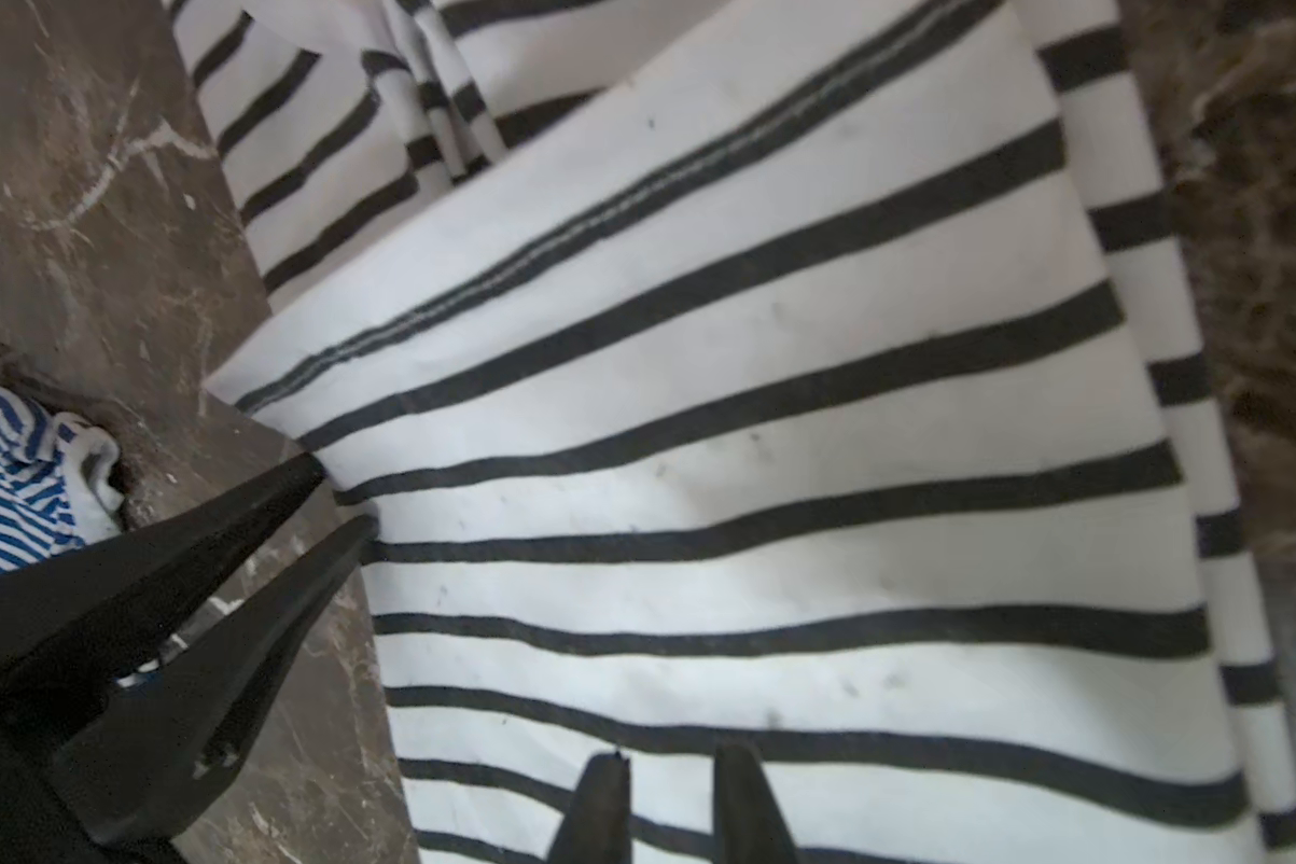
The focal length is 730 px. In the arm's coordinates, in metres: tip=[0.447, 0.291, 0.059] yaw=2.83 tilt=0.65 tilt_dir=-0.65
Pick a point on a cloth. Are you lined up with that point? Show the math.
Cloth: at (22, 463)
Where the gripper would land, going straight down: (798, 649)
Gap right in the image ~ -0.366 m
Gap up in the image ~ -0.048 m, ignoring height (the point only appears above the landing spot because of the viewpoint)
Image right, in the arm's axes = (cos(yaw), sin(yaw)) = (cos(2.83), sin(2.83)) = (-0.952, 0.307)
Image up, in the arm's axes = (-sin(yaw), cos(yaw)) = (-0.307, -0.952)
Move = gap right * image right + gap up * image up = -0.366 * (-0.952, 0.307) + (-0.048) * (-0.307, -0.952) = (0.363, -0.067) m
New position = tip + move = (0.447, 0.291) + (0.363, -0.067) = (0.810, 0.224) m
Length of the move = sqrt(0.363**2 + (-0.067)**2) = 0.369 m
Lined up (within 0.02 m)? 0.369 >= 0.02, so no
